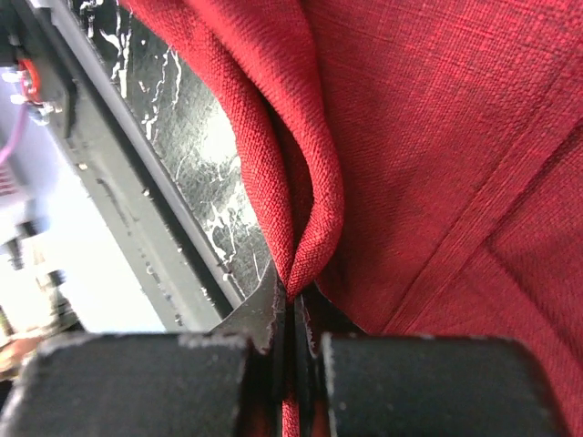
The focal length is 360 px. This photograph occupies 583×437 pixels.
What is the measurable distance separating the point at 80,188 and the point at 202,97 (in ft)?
0.861

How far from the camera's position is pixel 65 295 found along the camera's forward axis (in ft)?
2.349

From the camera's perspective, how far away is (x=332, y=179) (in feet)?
0.330

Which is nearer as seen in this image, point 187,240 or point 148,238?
point 187,240

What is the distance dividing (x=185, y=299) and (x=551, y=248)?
24.9cm

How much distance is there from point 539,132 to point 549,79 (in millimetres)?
12

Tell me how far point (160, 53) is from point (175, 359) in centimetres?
19.6

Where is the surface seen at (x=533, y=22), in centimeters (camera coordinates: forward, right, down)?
(7.6, 5.1, -4.3)

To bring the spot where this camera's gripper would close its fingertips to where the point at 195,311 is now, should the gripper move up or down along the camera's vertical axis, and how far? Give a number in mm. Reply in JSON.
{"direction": "down", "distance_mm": 50}

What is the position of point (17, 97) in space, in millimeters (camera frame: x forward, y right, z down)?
(378, -297, -134)

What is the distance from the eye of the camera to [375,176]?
0.115 metres

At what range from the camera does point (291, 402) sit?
10.1 centimetres

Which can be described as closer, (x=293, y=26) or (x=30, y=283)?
(x=293, y=26)

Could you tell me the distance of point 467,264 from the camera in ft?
0.353

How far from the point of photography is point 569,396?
0.102m

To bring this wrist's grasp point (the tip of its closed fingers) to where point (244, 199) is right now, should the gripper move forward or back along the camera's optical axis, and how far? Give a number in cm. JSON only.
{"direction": "forward", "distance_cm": 3.5}

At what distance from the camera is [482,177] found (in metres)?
0.095

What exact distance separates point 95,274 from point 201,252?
0.299 metres

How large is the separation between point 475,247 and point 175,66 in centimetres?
16.5

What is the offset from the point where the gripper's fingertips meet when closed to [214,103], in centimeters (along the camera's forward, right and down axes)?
(2.3, -3.7, -7.7)

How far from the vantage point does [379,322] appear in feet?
0.437

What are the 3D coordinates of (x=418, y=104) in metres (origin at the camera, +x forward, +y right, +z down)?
(0.099, 0.034, -0.033)

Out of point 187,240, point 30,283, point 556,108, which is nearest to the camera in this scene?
point 556,108

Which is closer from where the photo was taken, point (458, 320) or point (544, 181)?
point (544, 181)

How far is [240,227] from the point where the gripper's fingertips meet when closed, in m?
0.057

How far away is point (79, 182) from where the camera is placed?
361mm

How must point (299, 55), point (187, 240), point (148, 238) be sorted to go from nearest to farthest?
1. point (299, 55)
2. point (187, 240)
3. point (148, 238)
